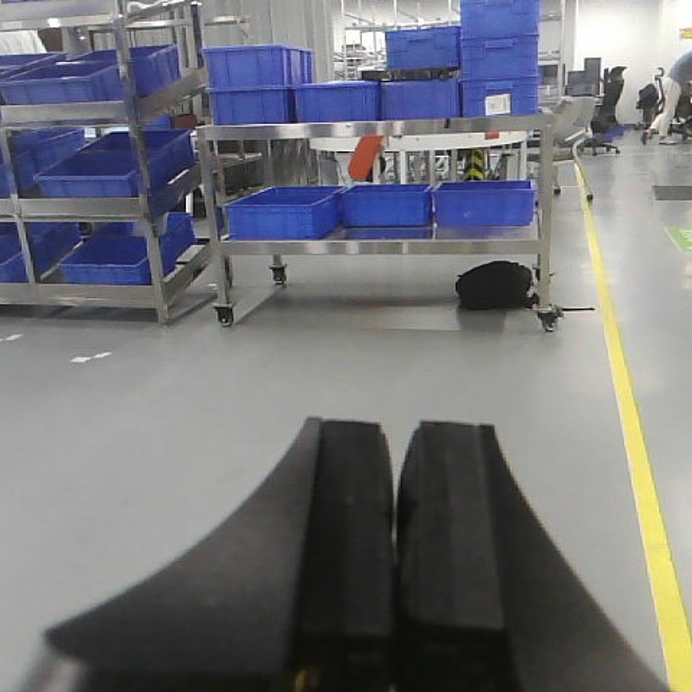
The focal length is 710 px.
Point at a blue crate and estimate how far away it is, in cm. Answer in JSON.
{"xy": [276, 212], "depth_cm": 290.7}
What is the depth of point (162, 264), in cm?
311.8
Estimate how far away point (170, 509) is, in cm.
174.1
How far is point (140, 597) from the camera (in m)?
0.069
